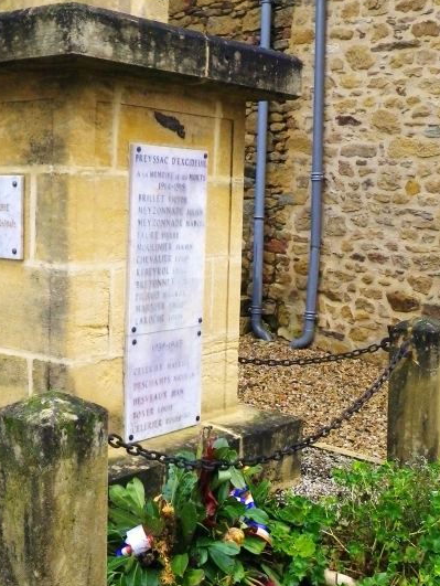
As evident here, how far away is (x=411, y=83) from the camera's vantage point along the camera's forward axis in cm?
697

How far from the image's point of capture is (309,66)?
763 centimetres

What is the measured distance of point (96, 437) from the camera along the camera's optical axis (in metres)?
2.22

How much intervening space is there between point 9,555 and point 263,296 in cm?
614

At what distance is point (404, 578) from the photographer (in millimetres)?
2675

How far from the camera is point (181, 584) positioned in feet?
8.69

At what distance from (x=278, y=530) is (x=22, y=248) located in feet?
4.25

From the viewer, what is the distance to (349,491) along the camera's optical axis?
3.77 meters

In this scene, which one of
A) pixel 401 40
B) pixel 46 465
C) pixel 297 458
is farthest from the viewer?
pixel 401 40

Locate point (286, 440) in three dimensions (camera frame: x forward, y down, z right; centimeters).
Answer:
(381, 63, 28)

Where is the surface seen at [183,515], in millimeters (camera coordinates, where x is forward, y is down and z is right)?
(2745, 684, -113)

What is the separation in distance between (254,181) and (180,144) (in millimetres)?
4752

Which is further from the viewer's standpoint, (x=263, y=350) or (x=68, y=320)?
(x=263, y=350)

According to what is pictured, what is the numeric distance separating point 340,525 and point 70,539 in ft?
3.71

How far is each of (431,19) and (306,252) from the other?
222 cm

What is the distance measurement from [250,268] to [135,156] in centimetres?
517

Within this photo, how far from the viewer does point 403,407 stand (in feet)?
12.0

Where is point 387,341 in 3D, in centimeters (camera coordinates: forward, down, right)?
(376, 20, 71)

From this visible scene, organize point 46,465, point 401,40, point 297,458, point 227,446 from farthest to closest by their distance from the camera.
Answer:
point 401,40, point 297,458, point 227,446, point 46,465

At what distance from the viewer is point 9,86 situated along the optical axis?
10.1 ft

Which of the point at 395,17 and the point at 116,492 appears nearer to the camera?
the point at 116,492

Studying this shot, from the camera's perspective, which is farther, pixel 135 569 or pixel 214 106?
pixel 214 106

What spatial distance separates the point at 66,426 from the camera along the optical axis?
7.02ft
